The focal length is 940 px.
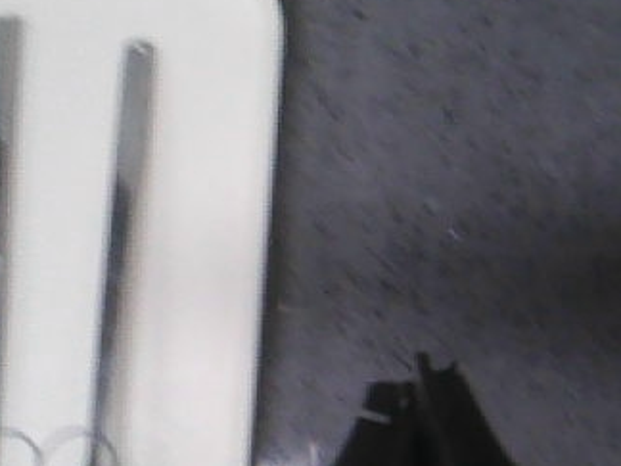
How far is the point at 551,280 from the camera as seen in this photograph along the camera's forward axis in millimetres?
292

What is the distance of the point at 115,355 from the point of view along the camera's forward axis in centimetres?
29.5

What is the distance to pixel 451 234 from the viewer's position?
0.295m

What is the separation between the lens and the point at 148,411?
0.963 feet

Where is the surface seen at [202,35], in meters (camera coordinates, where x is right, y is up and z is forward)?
(-0.034, 0.062, 0.300)

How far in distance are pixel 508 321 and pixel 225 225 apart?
0.093 m

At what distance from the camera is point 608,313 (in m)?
0.291

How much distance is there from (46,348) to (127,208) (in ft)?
0.157

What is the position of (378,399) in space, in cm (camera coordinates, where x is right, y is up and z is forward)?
(0.8, -1.9, 10.9)

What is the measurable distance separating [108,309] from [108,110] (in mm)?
61

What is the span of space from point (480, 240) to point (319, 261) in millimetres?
51

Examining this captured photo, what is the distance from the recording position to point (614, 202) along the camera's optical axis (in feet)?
0.961

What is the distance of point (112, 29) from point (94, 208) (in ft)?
0.184

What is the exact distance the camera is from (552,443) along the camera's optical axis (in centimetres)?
28.9

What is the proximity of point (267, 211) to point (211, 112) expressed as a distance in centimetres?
3.8

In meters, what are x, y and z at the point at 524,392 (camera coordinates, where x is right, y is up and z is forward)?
(0.066, -0.049, 0.290)

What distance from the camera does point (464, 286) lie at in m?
0.293

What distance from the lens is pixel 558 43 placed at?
0.977 feet
